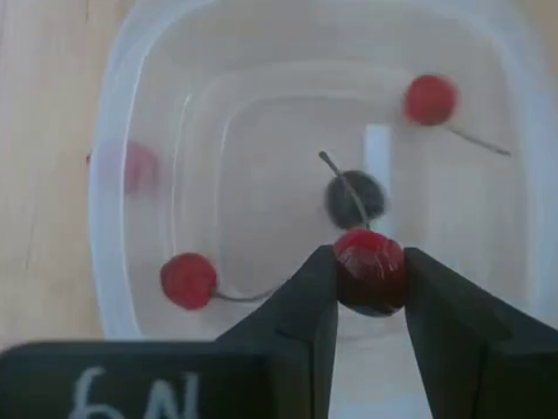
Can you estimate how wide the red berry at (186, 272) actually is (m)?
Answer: 0.02 m
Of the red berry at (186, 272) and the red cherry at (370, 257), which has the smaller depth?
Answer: the red cherry
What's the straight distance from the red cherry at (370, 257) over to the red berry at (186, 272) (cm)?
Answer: 9 cm
